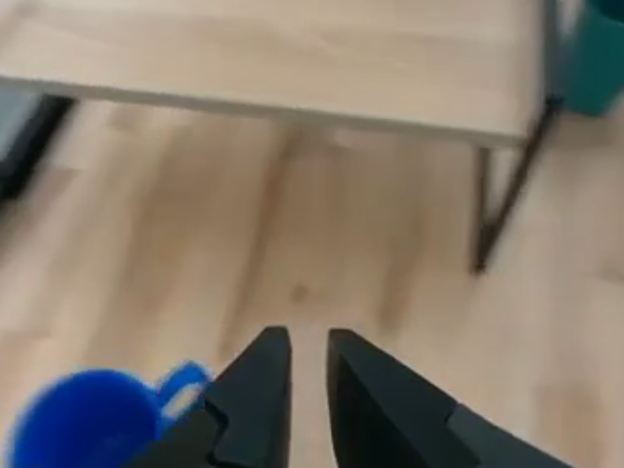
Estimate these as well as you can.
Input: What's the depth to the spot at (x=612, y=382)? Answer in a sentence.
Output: The camera is separated from the spot at (x=612, y=382) by 19.3 in.
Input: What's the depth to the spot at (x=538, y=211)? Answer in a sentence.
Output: The camera is separated from the spot at (x=538, y=211) by 23.4 in.
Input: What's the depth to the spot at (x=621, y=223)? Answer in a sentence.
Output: The camera is separated from the spot at (x=621, y=223) by 23.2 in.
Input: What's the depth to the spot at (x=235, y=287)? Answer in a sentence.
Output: The camera is separated from the spot at (x=235, y=287) by 21.1 in.
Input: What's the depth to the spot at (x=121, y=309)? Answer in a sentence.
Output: The camera is separated from the spot at (x=121, y=309) by 20.6 in.
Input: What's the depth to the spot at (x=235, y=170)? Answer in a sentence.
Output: The camera is separated from the spot at (x=235, y=170) by 24.2 in.
